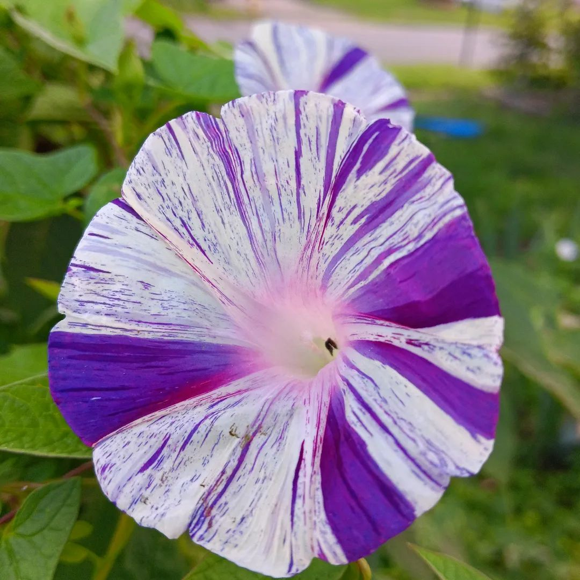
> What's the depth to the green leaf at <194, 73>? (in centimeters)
20.6 centimeters from the camera.
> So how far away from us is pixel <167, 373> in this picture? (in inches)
Roughly 6.0 inches.
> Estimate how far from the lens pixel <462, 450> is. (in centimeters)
I'd say 13.2 centimeters.
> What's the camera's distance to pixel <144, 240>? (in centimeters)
Approximately 15.2 centimeters.
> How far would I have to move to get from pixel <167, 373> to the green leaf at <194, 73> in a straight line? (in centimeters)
Somewhere around 8.5 centimeters.
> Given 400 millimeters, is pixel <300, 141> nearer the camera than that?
Yes
